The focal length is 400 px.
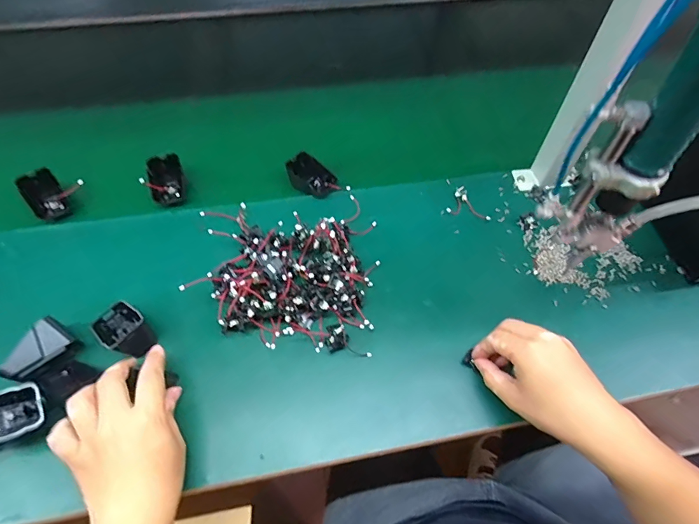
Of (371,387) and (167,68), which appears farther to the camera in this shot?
(167,68)

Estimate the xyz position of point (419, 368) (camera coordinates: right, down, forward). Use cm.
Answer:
(8.2, 12.3, 46.0)

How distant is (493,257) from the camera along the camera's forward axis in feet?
1.717

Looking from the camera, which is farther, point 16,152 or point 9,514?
point 16,152

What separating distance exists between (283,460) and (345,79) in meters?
0.935

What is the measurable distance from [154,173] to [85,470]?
381 millimetres

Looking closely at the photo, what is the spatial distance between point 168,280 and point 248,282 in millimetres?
135

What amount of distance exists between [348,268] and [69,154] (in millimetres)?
505

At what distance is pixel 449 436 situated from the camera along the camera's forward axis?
0.421 meters

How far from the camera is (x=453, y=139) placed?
0.985 m

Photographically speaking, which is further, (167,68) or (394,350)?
(167,68)

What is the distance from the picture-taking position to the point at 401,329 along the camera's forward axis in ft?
1.578

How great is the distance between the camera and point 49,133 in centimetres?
67.5

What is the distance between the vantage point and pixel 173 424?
412 millimetres

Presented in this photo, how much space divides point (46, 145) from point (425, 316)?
640 mm

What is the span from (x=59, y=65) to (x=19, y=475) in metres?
0.901

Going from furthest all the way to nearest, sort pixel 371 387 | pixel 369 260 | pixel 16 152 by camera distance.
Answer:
pixel 16 152 → pixel 369 260 → pixel 371 387

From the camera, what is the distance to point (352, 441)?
0.429 m

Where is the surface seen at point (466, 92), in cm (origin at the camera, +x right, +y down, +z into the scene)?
(26.8, -38.3, 89.7)

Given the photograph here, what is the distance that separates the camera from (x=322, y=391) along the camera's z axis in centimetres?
45.4

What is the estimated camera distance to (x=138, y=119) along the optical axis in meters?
0.722

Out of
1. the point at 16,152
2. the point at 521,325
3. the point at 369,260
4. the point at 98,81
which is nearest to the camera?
the point at 521,325

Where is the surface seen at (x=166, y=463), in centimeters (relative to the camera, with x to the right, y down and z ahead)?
(-16.2, 18.2, 38.0)
